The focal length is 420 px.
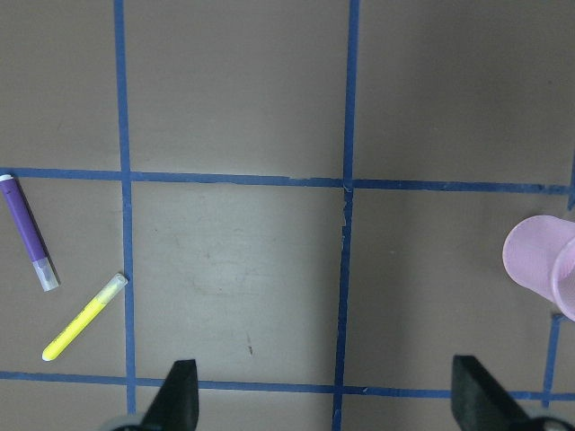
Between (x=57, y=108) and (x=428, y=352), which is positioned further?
(x=428, y=352)

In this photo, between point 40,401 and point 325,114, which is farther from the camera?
point 40,401

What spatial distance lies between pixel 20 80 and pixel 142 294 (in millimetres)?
262

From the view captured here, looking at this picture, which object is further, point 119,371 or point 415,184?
point 119,371

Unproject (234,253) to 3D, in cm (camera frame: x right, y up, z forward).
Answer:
(-6.1, -4.0, 46.1)

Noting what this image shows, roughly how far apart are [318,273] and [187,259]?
14.7 centimetres

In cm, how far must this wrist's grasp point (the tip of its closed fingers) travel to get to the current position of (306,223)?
29.9

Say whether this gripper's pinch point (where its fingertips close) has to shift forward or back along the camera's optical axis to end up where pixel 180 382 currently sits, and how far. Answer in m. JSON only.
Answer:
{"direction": "back", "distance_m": 0.033}

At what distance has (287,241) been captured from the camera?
458 mm

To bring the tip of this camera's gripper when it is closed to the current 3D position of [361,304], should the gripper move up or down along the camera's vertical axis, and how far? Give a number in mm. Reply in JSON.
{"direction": "down", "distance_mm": 41}

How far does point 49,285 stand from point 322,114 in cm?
35.3

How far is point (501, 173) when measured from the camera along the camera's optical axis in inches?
17.47

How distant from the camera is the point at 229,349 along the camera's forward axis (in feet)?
1.567

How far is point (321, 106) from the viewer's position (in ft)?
1.433

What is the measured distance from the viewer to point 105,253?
0.464m

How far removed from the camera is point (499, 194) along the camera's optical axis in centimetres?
44.7

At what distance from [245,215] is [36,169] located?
233 mm

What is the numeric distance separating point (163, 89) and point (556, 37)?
40.8 centimetres

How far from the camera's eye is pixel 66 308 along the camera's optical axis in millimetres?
473

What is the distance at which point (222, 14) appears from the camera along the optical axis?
0.425 m

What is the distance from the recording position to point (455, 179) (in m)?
0.446

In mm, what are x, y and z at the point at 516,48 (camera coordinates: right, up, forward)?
(232, 172, 425)

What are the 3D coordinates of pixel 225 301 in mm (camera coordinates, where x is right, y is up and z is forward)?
(-73, -95, 470)

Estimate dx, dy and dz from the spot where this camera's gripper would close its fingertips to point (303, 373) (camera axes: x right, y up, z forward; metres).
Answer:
(0.003, -0.124, 0.321)

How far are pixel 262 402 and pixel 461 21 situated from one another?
46.8 cm
